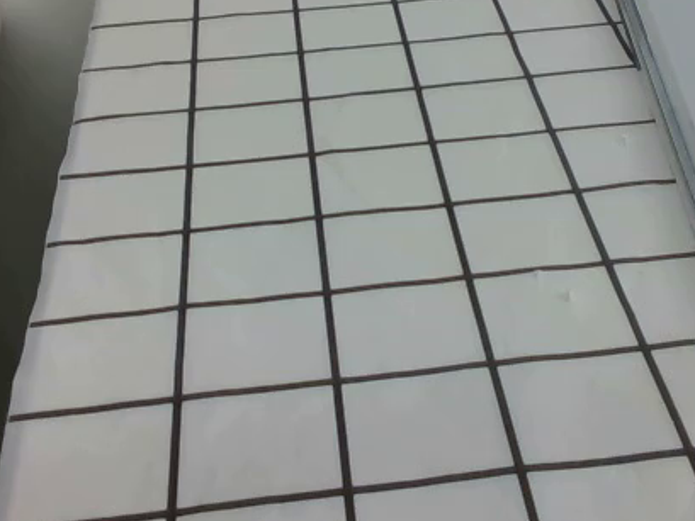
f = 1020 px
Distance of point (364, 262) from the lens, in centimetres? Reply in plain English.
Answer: That's 37.8 centimeters.
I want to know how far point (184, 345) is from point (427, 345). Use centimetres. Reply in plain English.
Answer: That's roughly 8.2 centimeters.
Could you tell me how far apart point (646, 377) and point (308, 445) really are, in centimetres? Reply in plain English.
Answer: That's roughly 11.2 centimeters.
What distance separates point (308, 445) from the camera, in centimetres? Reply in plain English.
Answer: Estimated at 31.9 centimeters.
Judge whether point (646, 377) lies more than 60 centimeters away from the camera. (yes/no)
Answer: No.
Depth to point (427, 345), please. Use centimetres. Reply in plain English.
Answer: It's roughly 34.7 centimeters from the lens.
